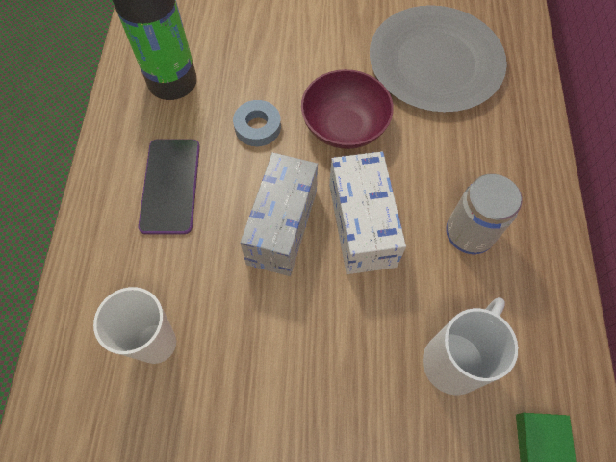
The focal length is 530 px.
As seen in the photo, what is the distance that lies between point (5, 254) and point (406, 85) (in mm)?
1324

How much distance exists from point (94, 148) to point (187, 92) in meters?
0.158

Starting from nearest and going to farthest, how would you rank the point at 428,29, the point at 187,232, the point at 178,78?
1. the point at 187,232
2. the point at 178,78
3. the point at 428,29

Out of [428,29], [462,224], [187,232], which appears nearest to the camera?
[462,224]

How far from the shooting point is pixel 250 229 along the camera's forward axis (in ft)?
2.051

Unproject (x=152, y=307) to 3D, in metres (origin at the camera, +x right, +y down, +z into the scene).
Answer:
(-0.175, 0.086, 0.595)

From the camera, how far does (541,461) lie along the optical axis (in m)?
0.571

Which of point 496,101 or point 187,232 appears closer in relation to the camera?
point 187,232

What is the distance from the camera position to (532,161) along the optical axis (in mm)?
756

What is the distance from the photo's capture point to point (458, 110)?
77.2 centimetres

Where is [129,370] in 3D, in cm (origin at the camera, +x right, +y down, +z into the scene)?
(-21.4, 16.6, 63.2)

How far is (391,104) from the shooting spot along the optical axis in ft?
2.428

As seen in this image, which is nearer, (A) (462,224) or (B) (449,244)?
(A) (462,224)

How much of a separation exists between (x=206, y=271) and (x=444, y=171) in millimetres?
358

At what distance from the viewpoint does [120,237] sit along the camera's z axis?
2.305 ft

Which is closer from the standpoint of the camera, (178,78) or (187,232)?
(187,232)

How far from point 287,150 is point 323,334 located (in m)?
0.271

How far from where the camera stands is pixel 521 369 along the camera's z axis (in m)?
0.636

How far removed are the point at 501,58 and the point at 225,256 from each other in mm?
519

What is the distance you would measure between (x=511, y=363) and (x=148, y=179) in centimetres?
51.1

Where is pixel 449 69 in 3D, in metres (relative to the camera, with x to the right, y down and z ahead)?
(0.218, -0.249, 0.817)

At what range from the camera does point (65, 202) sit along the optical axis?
72.3 centimetres

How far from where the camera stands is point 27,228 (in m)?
1.595
